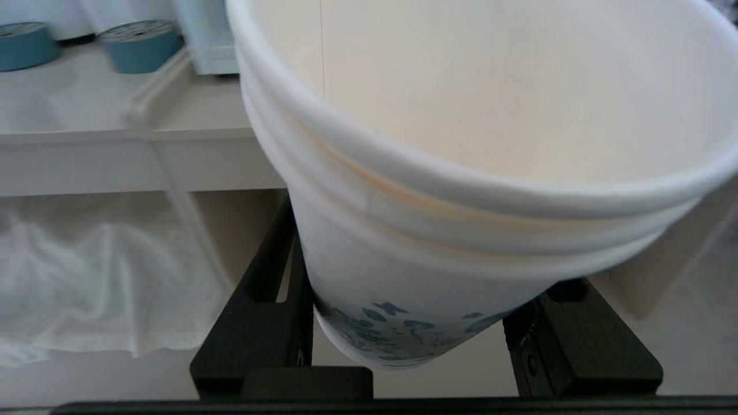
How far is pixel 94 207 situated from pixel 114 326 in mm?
257

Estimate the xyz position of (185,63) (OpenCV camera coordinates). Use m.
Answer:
(-0.275, -0.215, 0.557)

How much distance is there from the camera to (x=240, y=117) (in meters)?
0.479

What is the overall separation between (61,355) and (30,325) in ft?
0.308

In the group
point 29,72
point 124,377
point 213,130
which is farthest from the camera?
point 124,377

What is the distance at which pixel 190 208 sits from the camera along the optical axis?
0.565 metres

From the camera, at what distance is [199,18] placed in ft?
1.644

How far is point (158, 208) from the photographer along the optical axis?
775mm

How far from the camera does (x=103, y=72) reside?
61.5 cm

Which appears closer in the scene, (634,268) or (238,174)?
(238,174)

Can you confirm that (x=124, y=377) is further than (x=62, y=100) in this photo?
Yes

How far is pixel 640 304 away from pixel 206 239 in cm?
85.3

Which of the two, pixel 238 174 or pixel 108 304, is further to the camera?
pixel 108 304

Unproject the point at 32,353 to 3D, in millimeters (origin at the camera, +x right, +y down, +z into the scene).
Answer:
(-735, 317, 818)

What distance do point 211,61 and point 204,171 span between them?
6.36 inches

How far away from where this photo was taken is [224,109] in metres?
0.495

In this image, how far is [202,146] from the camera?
18.94 inches

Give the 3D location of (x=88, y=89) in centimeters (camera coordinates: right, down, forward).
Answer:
(-42.3, -17.8, 56.2)

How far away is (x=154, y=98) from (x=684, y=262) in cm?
88.1

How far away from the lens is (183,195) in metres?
0.547

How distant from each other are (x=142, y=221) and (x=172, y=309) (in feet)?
0.641

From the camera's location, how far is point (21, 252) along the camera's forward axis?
2.543ft

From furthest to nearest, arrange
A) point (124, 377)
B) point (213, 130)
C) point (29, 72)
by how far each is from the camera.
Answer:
1. point (124, 377)
2. point (29, 72)
3. point (213, 130)
